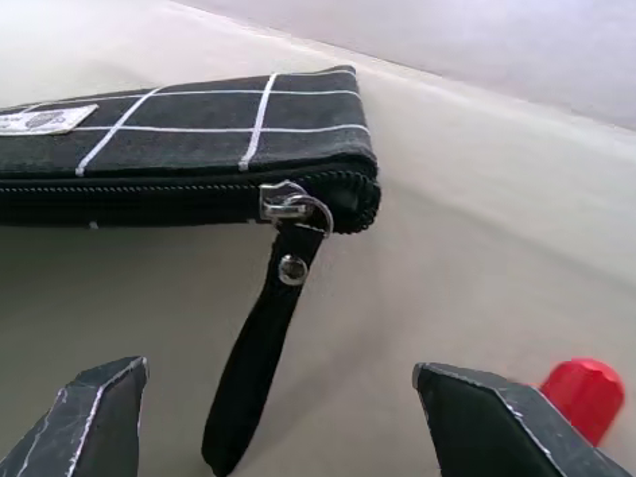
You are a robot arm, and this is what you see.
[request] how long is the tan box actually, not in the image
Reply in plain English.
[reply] I'd need a view that shows the tan box, and this one doesn't.
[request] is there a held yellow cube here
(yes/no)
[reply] No.
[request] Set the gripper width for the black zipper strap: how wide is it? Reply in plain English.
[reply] The real-world width of the black zipper strap is close to 1.1 cm.
